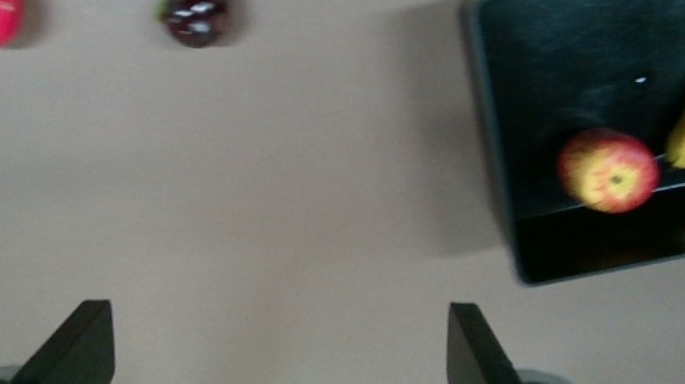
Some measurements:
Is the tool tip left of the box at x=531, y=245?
Yes
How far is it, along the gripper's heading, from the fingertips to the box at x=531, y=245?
Approx. 13.6 inches
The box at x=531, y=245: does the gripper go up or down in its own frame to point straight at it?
Down
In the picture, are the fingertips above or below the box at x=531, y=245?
Below
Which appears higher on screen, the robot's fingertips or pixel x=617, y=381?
The robot's fingertips
